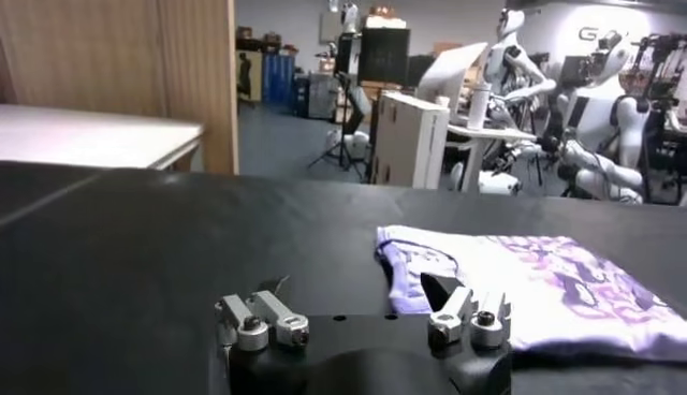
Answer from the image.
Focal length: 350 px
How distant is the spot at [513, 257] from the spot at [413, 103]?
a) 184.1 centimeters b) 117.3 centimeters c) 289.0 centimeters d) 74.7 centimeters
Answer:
b
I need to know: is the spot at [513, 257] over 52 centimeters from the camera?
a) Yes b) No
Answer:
b
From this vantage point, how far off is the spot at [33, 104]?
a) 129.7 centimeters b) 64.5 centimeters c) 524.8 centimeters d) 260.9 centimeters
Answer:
a
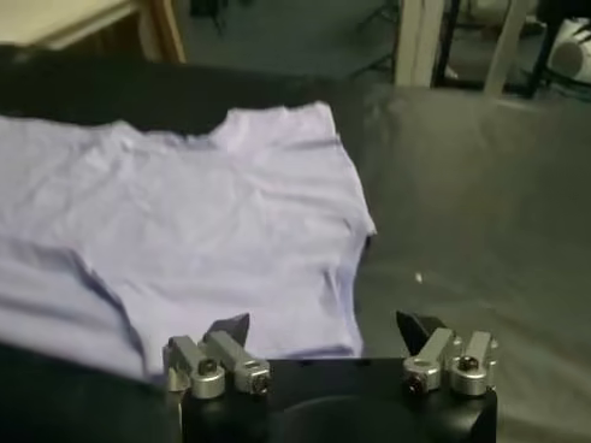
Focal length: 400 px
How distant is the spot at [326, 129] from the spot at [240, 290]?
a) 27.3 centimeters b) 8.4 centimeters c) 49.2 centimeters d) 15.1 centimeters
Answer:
a
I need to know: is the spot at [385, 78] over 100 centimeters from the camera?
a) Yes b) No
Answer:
a
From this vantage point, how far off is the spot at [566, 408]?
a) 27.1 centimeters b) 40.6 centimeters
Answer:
a
